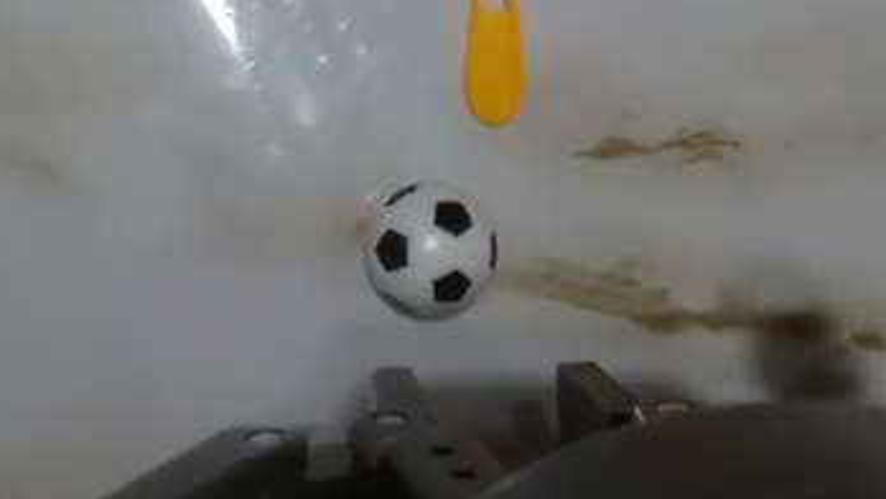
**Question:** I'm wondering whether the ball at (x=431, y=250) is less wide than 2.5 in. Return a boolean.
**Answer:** true

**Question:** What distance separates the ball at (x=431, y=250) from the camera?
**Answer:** 29.4 cm

